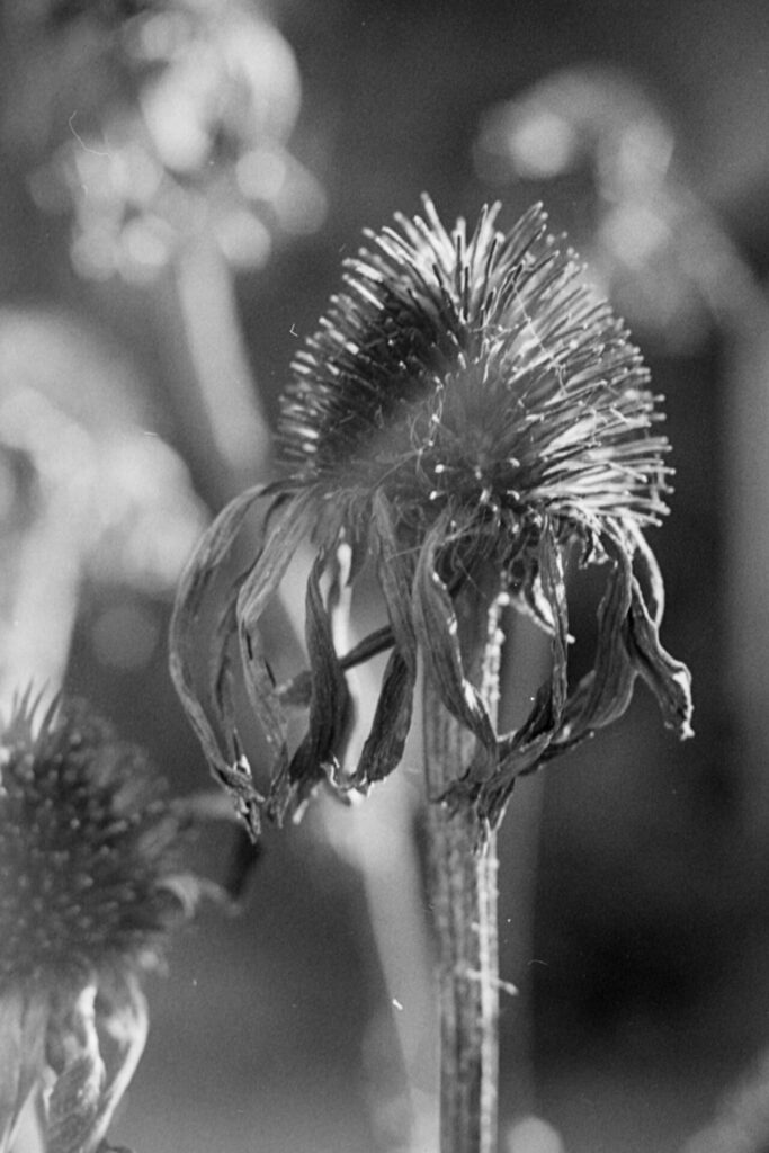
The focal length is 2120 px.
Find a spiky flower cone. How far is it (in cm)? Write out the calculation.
Position in the image: (444, 497)
Edges: (255, 829), (541, 211)
Apparent size = √((541 − 255)² + (829 − 211)²) = 681 px
True size ≈ 6.0 cm
Depth = focal length × true size ÷ apparent size = 2120 × 6.0 ÷ 681 = 18.7 cm
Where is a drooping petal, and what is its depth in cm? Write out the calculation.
Position in the image: (190, 644)
Edges: (232, 501), (239, 802)
Apparent size = √((239 − 232)² + (802 − 501)²) = 301 px
True size ≈ 2.7 cm
Depth = focal length × true size ÷ apparent size = 2120 × 2.7 ÷ 301 = 19.0 cm
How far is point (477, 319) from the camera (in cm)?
18.6
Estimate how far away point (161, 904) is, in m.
0.214
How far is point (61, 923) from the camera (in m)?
0.203
